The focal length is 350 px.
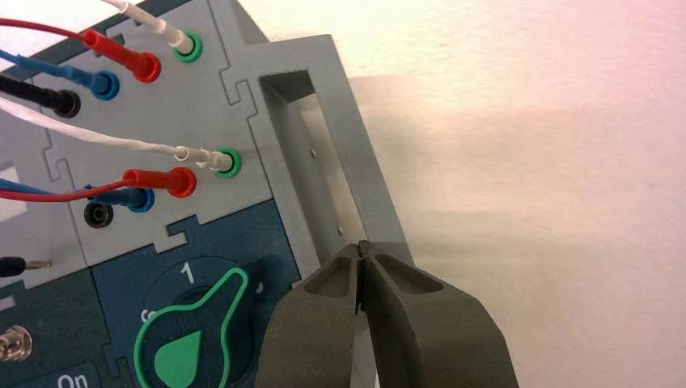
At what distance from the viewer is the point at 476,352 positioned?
0.230ft

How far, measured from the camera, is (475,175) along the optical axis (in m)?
0.21

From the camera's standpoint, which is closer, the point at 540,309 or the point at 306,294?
the point at 306,294

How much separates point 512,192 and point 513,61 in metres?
0.08

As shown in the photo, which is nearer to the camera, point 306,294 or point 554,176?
point 306,294

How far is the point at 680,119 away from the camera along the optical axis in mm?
197

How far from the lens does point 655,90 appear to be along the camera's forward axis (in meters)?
0.20

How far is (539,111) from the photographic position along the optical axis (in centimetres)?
20.8

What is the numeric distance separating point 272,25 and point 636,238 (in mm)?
265

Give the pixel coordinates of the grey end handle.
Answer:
[357, 145]

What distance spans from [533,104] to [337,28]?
13.3 centimetres

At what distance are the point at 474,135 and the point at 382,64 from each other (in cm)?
7.5

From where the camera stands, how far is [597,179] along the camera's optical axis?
8.01 inches

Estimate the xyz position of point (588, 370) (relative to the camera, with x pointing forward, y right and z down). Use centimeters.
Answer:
(20.4, 15.0, 10.5)

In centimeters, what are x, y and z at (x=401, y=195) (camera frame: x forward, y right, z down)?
(22.1, 4.1, -0.1)

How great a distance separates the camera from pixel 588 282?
0.669 ft

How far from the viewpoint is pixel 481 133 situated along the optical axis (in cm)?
21.4
